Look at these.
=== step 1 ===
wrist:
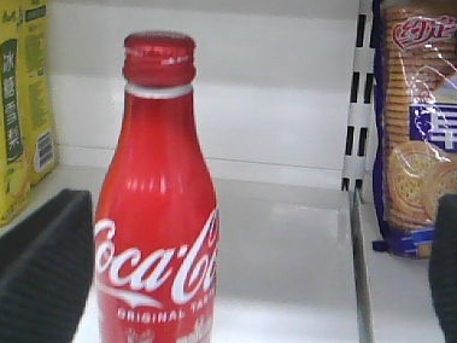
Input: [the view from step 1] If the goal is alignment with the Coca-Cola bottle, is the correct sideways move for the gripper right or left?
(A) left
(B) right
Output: (A) left
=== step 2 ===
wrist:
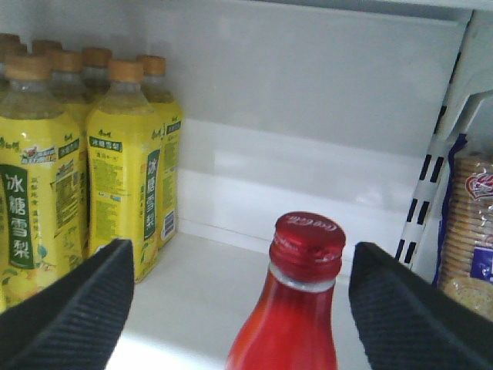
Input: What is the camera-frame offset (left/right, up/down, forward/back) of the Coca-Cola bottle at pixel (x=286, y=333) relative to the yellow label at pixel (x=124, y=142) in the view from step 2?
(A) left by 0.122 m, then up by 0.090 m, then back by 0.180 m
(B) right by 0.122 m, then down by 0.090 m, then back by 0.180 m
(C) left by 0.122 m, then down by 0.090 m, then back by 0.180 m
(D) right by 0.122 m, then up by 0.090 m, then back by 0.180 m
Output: (B) right by 0.122 m, then down by 0.090 m, then back by 0.180 m
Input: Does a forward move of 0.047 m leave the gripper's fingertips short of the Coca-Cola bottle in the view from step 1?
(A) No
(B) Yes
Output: (B) Yes
